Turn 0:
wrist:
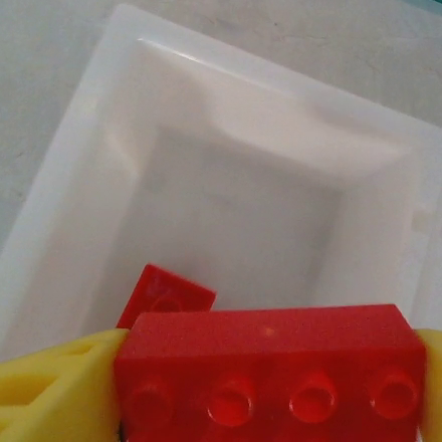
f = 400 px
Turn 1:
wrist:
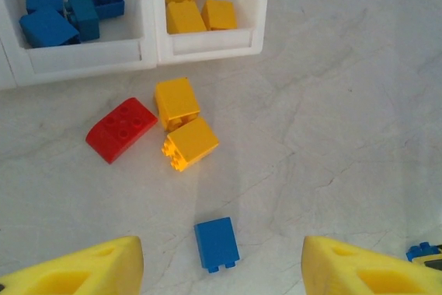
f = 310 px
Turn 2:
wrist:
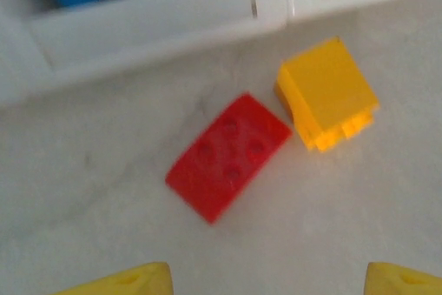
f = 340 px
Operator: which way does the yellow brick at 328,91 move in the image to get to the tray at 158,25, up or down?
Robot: up
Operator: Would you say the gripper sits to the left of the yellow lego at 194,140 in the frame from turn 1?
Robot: nope
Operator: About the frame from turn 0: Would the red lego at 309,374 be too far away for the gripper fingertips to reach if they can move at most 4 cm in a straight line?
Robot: nope
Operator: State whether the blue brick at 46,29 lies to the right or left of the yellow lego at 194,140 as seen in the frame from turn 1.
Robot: left
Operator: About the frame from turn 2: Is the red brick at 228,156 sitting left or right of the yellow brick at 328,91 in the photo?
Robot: left
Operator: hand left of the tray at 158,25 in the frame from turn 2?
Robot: nope
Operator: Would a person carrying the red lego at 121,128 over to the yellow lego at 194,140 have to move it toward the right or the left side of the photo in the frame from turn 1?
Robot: right
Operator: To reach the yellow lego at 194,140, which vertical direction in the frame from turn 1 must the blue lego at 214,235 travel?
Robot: up
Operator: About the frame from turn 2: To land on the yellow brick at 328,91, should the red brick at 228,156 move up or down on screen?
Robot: up
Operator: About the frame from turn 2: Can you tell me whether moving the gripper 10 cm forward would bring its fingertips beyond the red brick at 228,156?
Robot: yep
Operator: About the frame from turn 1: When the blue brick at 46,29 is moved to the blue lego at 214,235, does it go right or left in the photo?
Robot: right
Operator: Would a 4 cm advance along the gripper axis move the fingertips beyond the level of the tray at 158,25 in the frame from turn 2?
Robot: nope
